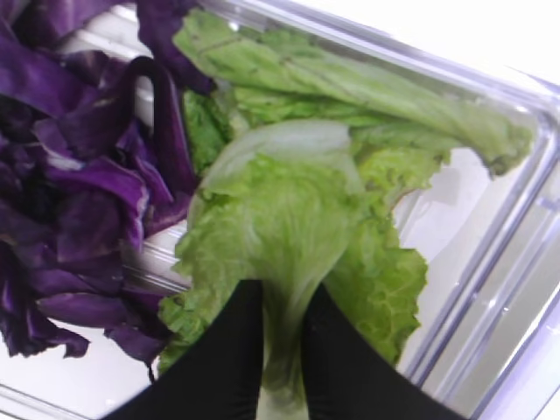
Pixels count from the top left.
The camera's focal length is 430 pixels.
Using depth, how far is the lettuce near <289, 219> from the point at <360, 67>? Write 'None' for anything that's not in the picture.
1.6 inches
